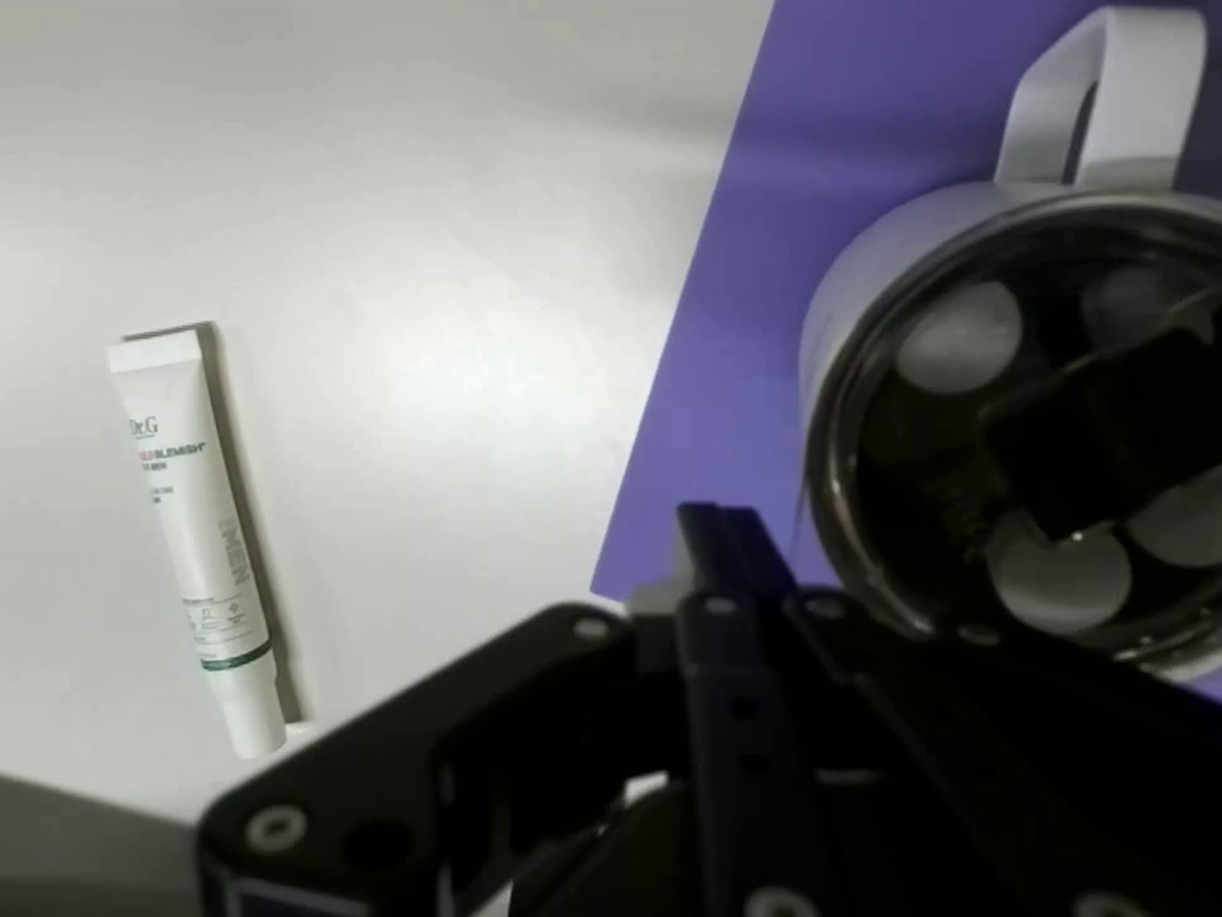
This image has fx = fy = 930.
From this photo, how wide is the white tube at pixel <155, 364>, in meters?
About 0.022 meters.
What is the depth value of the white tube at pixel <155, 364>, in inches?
About 11.4 inches.
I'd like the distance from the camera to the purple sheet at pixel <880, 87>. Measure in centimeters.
About 22.8 centimeters.
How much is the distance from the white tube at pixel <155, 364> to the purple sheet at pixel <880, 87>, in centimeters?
About 22.1 centimeters.
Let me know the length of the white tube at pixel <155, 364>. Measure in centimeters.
About 14.2 centimeters.
